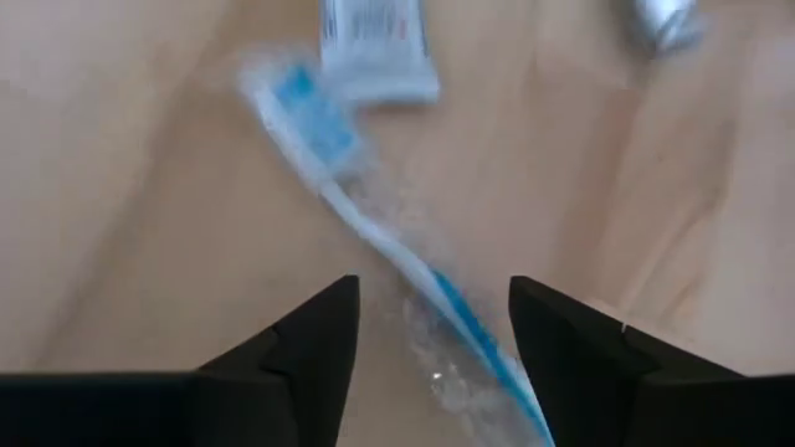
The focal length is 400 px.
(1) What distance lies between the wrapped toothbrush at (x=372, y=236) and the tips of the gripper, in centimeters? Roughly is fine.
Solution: About 3 cm
